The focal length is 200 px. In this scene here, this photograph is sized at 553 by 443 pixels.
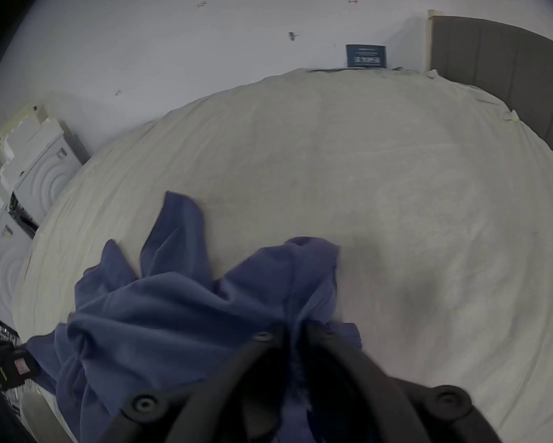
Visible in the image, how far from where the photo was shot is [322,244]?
142mm

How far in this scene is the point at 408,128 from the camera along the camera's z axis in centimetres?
22.4

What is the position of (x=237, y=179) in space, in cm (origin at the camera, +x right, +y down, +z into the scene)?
(-4.6, -4.9, 23.2)

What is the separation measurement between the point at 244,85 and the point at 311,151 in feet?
2.291

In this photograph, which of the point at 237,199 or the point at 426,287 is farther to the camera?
the point at 237,199

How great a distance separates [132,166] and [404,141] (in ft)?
1.775

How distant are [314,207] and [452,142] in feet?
0.741

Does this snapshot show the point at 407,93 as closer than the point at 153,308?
No

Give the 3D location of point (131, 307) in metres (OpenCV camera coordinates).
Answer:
(-0.134, 0.073, 0.140)

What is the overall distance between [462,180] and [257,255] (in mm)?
226

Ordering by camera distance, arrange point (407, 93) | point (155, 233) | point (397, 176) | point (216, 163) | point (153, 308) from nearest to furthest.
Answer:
point (153, 308) < point (397, 176) < point (155, 233) < point (216, 163) < point (407, 93)

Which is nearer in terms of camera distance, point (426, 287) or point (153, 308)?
point (426, 287)

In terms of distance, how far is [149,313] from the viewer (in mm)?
138

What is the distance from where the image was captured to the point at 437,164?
17.3 centimetres

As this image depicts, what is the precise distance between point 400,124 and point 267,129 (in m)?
0.204

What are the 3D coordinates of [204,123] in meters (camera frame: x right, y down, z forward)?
(-0.171, -0.229, 0.418)

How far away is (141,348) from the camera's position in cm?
11.9

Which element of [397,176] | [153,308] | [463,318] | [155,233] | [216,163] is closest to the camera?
[463,318]

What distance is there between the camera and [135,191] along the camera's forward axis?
0.300 meters

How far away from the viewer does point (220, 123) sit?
379mm

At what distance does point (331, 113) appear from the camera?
290mm

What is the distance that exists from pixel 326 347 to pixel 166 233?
19.7cm

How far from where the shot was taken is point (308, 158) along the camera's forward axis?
225 millimetres
